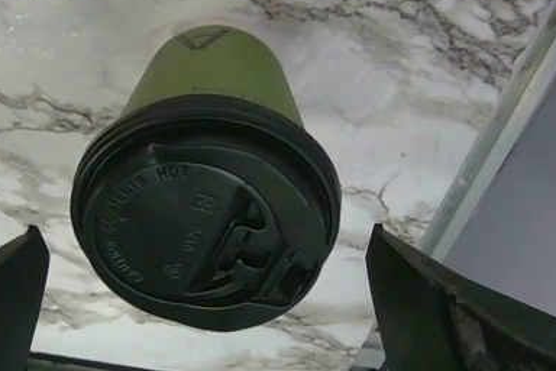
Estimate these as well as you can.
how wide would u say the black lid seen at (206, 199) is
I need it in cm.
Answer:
8.2 centimetres
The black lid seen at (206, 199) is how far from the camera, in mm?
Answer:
175 millimetres
